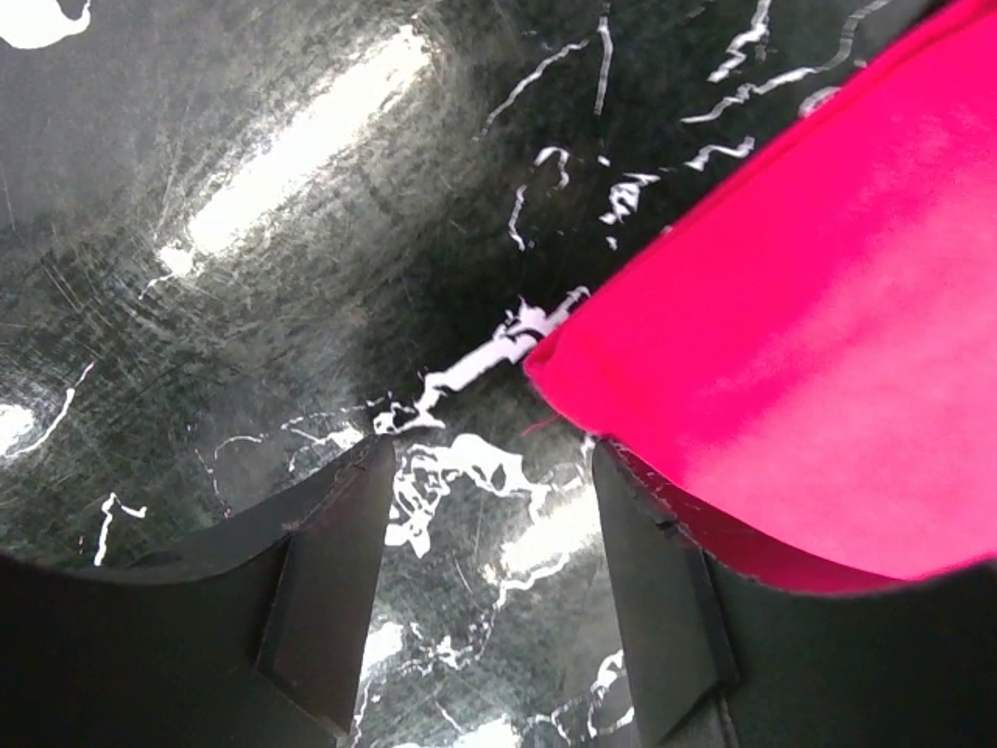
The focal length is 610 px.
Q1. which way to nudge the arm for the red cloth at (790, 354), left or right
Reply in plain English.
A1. The red cloth lies to the gripper's right.

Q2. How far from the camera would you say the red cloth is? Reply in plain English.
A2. The red cloth sits 14.2 cm from the camera.

